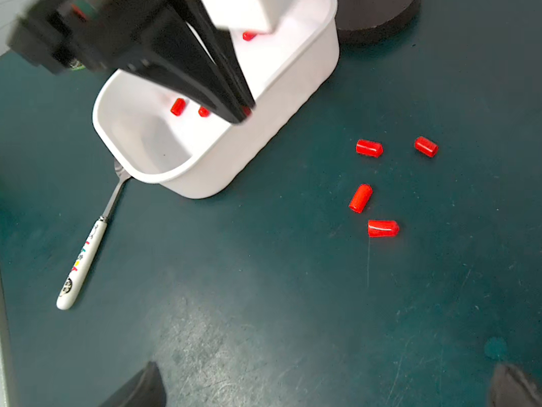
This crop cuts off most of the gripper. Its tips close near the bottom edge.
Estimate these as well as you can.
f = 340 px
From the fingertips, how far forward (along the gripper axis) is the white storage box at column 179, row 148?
11.8 inches
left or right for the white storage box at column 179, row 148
left
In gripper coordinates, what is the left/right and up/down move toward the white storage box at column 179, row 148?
6.3 inches left; 1.5 inches down
